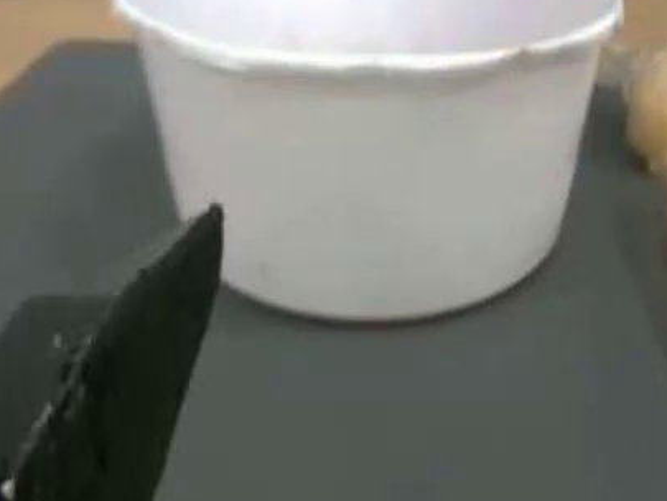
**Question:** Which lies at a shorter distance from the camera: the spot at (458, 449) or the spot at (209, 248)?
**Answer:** spot at (209, 248)

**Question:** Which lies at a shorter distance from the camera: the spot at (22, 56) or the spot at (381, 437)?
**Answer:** spot at (381, 437)

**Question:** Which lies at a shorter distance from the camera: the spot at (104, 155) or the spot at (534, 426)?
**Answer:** spot at (534, 426)

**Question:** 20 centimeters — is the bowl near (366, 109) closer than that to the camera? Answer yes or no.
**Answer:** no

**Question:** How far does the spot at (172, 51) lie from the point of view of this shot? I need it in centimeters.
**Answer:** 30.6

